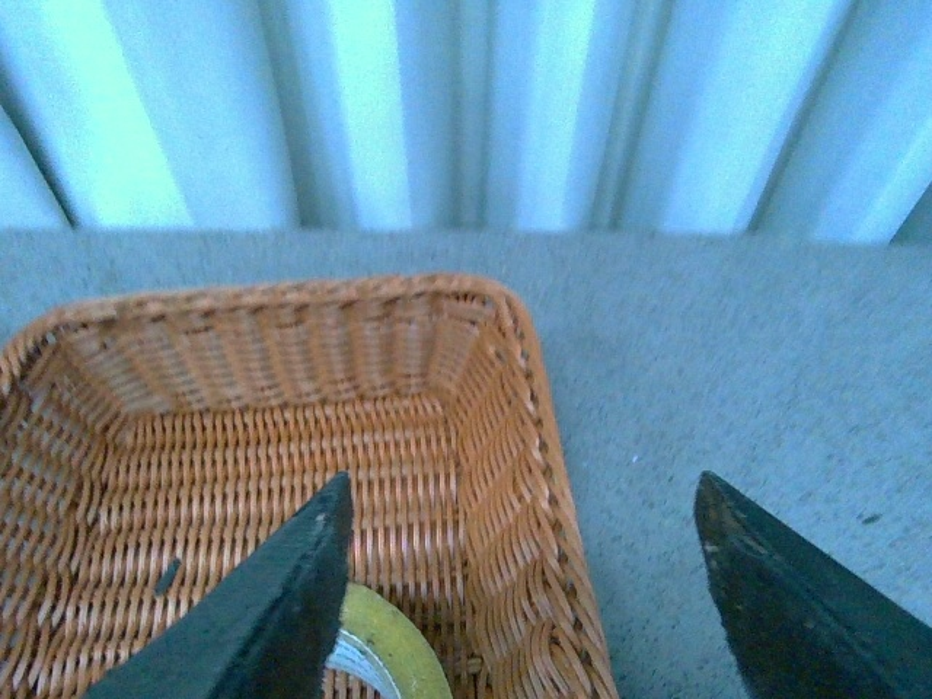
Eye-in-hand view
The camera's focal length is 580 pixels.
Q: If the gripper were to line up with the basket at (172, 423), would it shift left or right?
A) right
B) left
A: B
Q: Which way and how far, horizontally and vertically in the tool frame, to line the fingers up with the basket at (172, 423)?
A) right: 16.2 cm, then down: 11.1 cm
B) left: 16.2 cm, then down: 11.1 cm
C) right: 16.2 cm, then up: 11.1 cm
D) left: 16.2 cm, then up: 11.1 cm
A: B
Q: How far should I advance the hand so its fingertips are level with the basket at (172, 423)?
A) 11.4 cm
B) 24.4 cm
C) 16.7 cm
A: C
